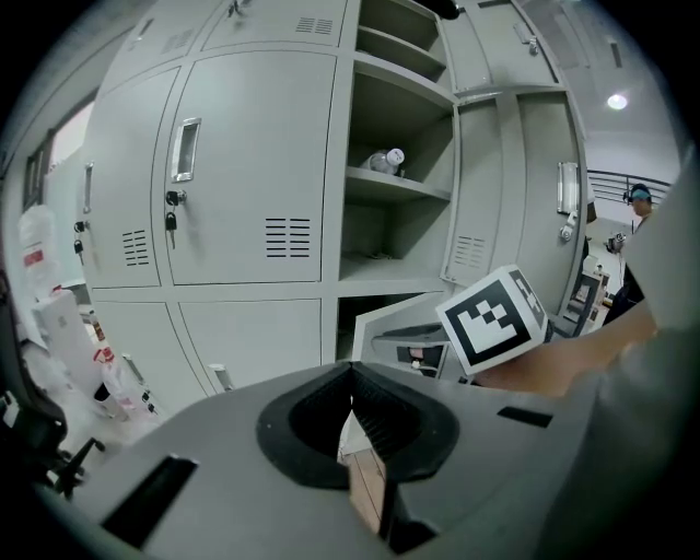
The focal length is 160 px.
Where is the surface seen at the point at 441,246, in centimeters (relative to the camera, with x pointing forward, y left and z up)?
(40.6, -24.8, 9.4)

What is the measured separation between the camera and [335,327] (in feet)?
1.041

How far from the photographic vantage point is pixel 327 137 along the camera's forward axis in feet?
0.676

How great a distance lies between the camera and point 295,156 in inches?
8.03

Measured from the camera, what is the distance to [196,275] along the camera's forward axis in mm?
213

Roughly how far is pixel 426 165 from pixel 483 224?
0.285 m

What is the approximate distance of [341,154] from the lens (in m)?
0.220

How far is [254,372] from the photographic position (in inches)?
11.82

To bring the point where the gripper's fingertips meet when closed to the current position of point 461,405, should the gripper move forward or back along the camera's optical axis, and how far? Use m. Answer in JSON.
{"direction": "back", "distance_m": 0.057}

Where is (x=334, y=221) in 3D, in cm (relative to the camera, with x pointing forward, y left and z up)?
(25.2, 2.3, 9.5)

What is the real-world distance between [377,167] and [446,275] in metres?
0.285

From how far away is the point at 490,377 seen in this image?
0.113 meters

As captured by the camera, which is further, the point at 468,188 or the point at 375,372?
the point at 468,188

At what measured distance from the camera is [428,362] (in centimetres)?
15.7

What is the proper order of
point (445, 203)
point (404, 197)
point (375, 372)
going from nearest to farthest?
1. point (375, 372)
2. point (445, 203)
3. point (404, 197)

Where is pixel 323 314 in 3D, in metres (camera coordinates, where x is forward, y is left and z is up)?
(0.300, 0.048, -0.061)

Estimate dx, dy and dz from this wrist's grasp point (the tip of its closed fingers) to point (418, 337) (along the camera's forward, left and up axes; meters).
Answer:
(0.066, -0.071, -0.011)

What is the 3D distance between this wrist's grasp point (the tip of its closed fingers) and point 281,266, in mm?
199

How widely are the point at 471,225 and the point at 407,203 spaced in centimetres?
29.4

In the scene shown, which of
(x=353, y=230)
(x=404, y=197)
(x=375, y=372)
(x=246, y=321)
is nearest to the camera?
(x=375, y=372)

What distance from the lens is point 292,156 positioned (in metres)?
0.203

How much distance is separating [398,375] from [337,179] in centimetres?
26.1

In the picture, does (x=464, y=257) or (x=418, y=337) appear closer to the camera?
(x=418, y=337)

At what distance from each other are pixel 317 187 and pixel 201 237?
0.642ft

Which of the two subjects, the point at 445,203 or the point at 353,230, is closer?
the point at 445,203

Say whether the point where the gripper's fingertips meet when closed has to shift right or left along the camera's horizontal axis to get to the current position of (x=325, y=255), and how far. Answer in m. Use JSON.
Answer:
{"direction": "left", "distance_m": 0.047}

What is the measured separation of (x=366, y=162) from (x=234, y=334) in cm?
45.3
